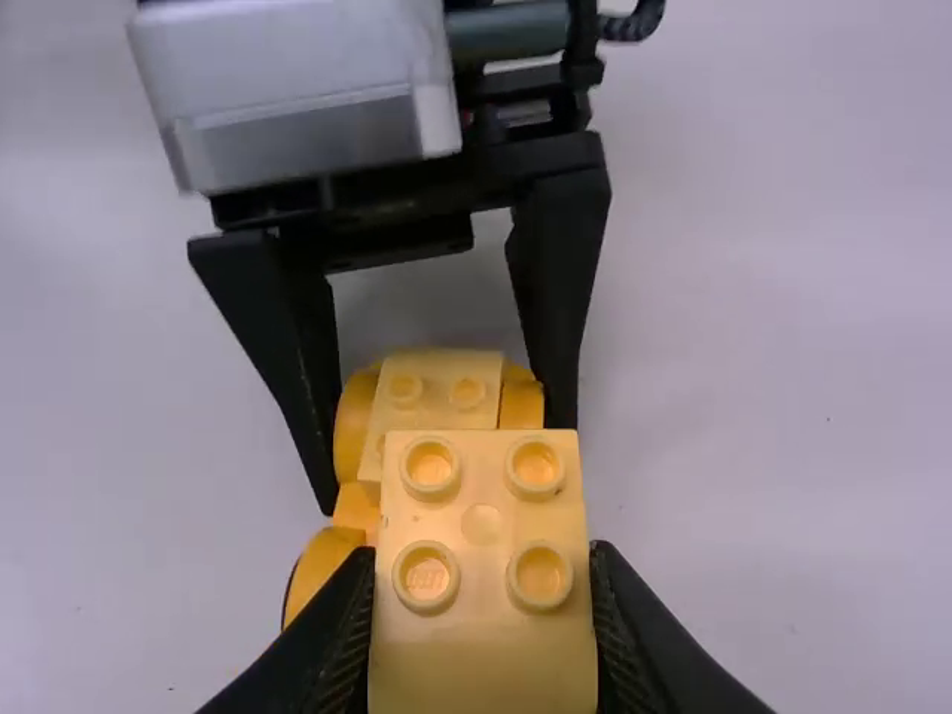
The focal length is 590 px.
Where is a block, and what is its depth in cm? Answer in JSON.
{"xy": [484, 631], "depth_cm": 8.4}
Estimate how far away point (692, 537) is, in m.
0.167
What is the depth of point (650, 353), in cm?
20.1
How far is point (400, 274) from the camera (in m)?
0.226
